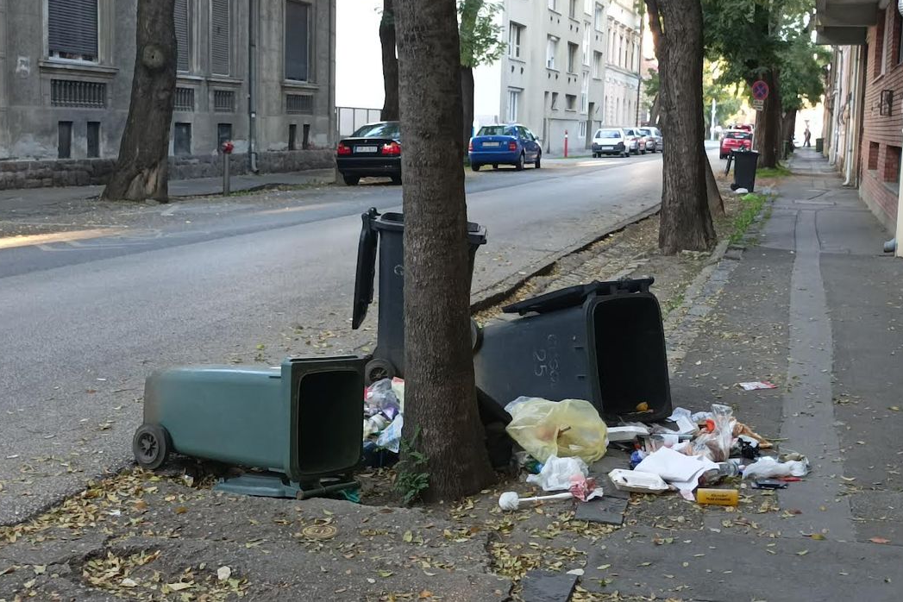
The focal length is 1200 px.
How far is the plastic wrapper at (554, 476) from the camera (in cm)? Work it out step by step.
Edge pixels: (528, 475), (587, 475)
Actual span ≈ 27.2 cm
Span in pixels = 587 − 528 = 59 px
Distance from the camera = focal length × actual span / span in pixels = 1200 × 27.2 / 59 = 553.2 cm
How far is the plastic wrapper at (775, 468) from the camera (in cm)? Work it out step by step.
Edge pixels: (744, 469), (808, 468)
Actual span ≈ 31.3 cm
Span in pixels = √((808 − 744)² + (469 − 468)²) = 64 px
Distance from the camera = focal length × actual span / span in pixels = 1200 × 31.3 / 64 = 586.9 cm
